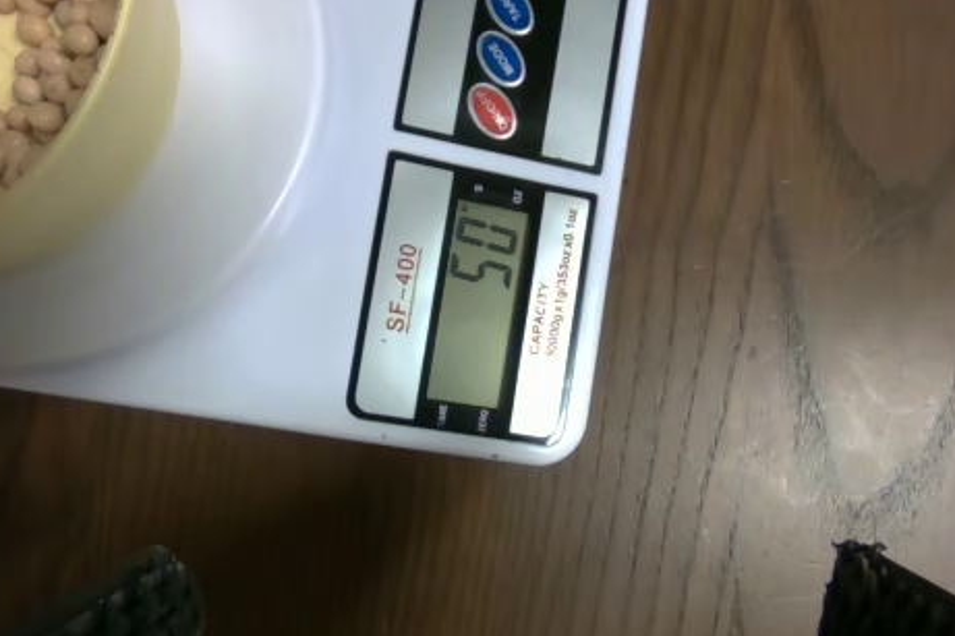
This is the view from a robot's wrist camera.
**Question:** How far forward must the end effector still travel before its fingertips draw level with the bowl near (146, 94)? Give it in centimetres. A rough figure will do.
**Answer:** 6 cm from the fingertips.

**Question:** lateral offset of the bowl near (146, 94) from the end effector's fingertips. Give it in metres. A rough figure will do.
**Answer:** Estimate: 0.07 m left.

